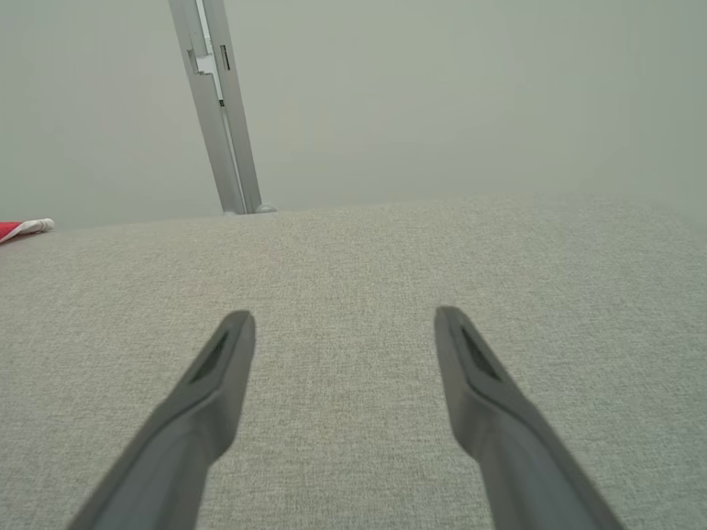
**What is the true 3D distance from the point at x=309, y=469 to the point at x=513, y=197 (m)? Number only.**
0.365

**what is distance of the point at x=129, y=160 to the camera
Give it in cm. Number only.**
76.2

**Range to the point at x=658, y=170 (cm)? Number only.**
79.5

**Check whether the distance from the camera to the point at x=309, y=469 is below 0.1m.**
No.

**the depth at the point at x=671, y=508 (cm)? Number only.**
18.9

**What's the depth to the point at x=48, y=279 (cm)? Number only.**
37.3

